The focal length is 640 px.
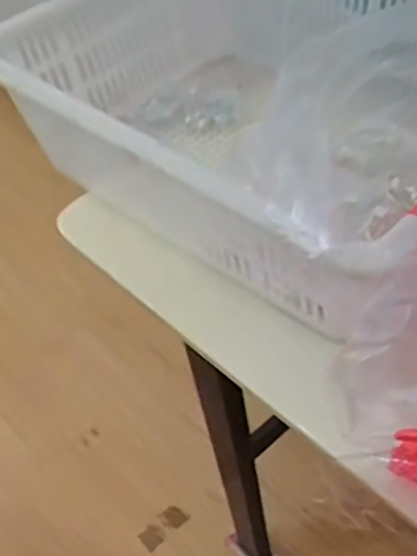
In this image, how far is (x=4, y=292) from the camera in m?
1.822

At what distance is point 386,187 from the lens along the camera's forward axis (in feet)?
1.983

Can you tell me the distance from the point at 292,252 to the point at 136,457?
42.43 inches

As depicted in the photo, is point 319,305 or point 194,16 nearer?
point 319,305

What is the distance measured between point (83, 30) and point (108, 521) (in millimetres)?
959

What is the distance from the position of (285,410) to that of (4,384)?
1.248m

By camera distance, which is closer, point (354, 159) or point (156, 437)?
point (354, 159)

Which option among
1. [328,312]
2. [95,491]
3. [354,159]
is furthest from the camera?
[95,491]

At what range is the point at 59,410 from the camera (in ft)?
5.065

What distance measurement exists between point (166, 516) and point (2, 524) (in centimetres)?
35.6

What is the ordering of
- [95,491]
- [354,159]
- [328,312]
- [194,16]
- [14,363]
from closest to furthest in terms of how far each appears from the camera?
[328,312], [354,159], [194,16], [95,491], [14,363]

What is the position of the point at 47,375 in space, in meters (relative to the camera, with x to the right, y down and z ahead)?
(-0.402, 0.248, 1.622)

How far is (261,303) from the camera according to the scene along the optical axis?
0.565 m

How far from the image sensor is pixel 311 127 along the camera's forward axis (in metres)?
0.495

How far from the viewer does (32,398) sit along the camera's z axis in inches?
61.74

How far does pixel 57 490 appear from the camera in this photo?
1375 millimetres

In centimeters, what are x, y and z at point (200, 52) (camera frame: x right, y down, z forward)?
(-0.8, -27.5, 85.5)

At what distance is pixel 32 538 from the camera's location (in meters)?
1.304

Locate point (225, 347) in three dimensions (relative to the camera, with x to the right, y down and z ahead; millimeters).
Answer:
(14, 59, 534)

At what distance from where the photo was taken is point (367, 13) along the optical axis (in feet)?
2.313

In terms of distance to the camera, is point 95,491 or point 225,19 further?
point 95,491

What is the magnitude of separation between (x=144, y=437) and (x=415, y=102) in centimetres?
97.4

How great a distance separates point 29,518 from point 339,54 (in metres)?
1.133
